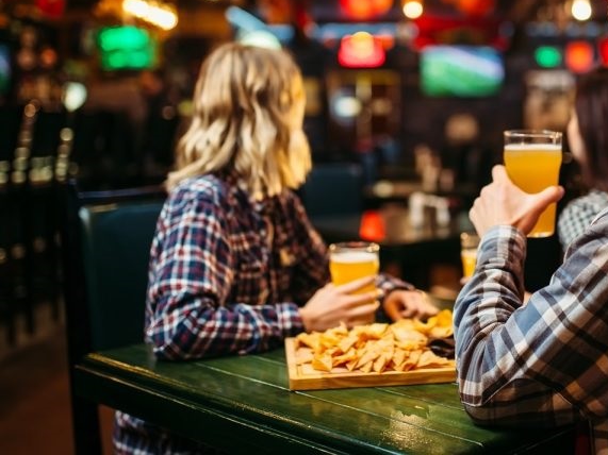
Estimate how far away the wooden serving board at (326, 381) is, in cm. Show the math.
Opposite edges: (286, 364), (454, 365)
Real size ≈ 30.7 cm
Apparent size = √((454 − 286)² + (365 − 364)²) = 168 px
Focal length ≈ 830 px
Distance = focal length × real size ÷ apparent size = 830 × 30.7 ÷ 168 = 151.7 cm
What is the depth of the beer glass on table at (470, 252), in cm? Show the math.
Opposite edges: (467, 231), (467, 278)
Real size ≈ 11.7 cm
Apparent size = 278 − 231 = 47 px
Distance = focal length × real size ÷ apparent size = 830 × 11.7 ÷ 47 = 206.6 cm
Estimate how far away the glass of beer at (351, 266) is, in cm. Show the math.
Opposite edges: (328, 263), (380, 263)
Real size ≈ 11.8 cm
Apparent size = 380 − 328 = 52 px
Distance = focal length × real size ÷ apparent size = 830 × 11.8 ÷ 52 = 188.3 cm
